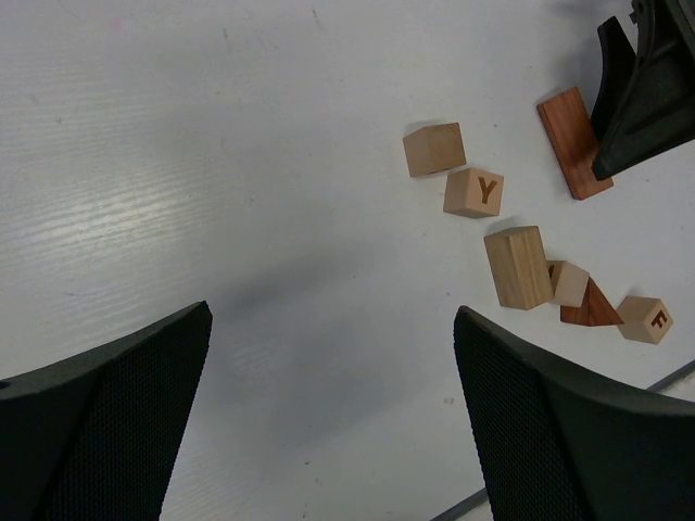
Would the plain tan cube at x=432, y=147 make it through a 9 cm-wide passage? yes
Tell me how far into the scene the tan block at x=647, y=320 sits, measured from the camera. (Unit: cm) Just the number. 36.6
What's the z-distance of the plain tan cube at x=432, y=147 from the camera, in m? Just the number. 0.289
